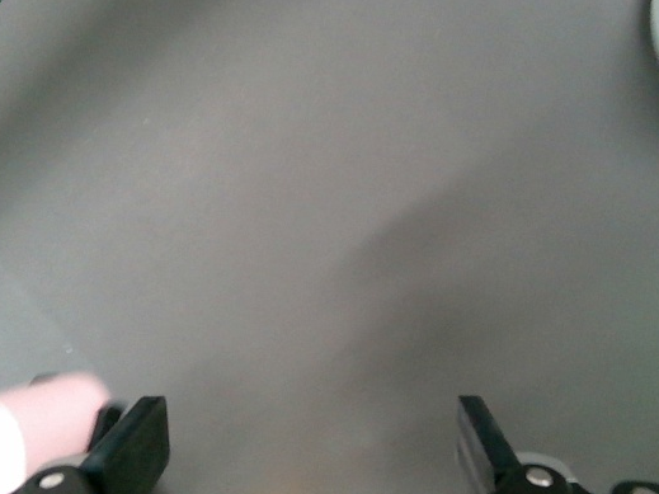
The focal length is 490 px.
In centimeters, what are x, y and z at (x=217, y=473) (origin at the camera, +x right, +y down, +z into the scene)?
(-19.8, 40.1, 87.4)

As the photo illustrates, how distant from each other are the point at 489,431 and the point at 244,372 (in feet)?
2.307

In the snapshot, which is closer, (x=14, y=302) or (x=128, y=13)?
(x=128, y=13)

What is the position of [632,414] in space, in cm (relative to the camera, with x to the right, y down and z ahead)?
(42.5, 23.5, 68.0)

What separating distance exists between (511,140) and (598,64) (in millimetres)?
123

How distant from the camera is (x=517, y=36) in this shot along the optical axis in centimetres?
55.3

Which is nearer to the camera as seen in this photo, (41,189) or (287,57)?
(287,57)

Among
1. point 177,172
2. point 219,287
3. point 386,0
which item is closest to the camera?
point 386,0

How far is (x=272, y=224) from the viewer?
692 mm

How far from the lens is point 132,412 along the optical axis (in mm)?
140

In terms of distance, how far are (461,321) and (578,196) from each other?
22.4 centimetres

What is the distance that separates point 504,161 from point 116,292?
61.3 cm

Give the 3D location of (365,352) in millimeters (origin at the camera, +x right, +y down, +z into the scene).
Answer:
(53, 156, 730)

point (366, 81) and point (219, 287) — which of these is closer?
point (366, 81)

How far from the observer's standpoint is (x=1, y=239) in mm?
797

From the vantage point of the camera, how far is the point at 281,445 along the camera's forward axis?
823 mm

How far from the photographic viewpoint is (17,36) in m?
0.674

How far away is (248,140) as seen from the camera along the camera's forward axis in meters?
0.658

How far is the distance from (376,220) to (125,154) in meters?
0.371

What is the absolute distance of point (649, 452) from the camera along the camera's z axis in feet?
2.277

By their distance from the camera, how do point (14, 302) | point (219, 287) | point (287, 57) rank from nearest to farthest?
1. point (287, 57)
2. point (219, 287)
3. point (14, 302)

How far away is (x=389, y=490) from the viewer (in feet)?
2.652

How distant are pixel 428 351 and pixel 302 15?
18.89 inches
